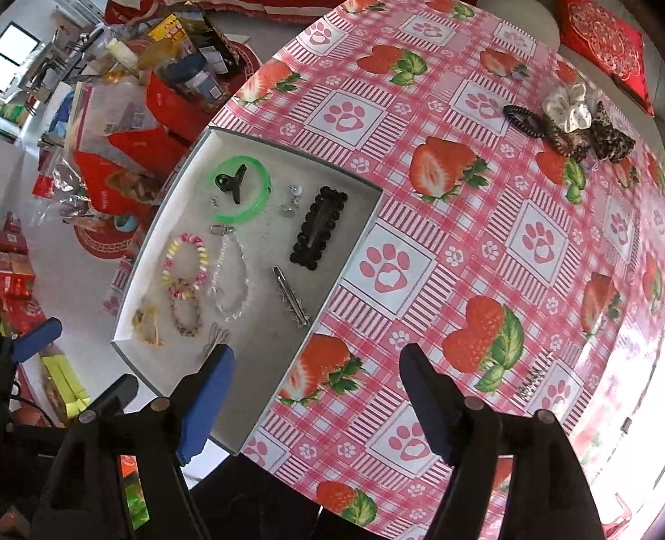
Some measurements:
Please report the distance between the lens and the tabletop at [480, 241]. Roughly is fine. Tell me briefly.
Looks like 25 cm.

Please report the distance between the lens and the spot at pixel [459, 365]. Roughly is fine. Tell me briefly.
Looks like 23 cm.

Please report the distance between the lens and the spot at pixel [190, 86]. Roughly is fine. Tell me briefly.
Looks like 45 cm.

